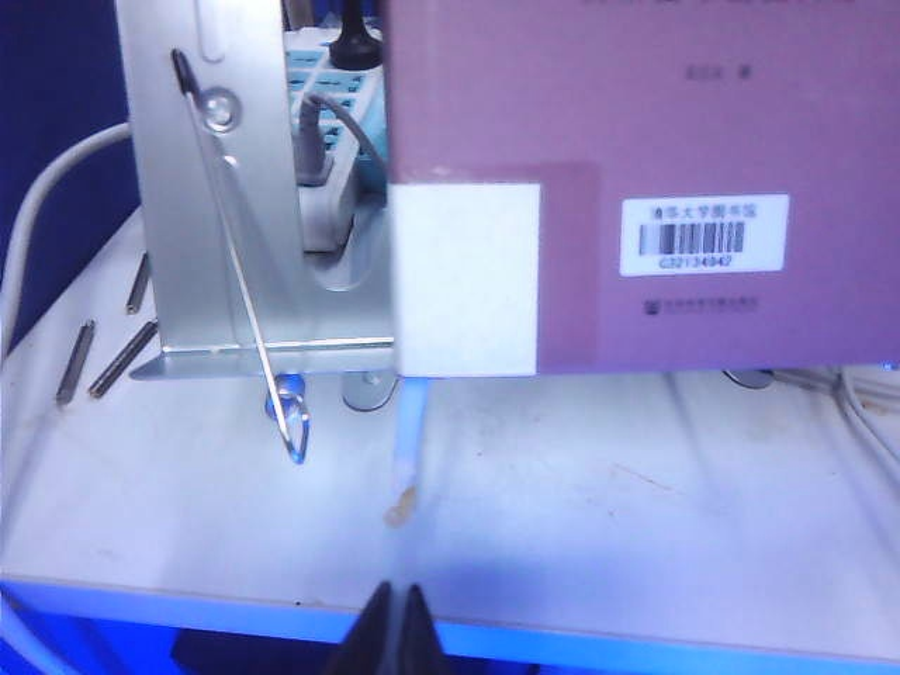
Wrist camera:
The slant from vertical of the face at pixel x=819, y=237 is 31 deg.
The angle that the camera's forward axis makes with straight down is 47 deg.
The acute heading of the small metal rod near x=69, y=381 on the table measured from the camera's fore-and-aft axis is 8 deg.
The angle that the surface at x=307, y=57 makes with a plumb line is 86 deg.
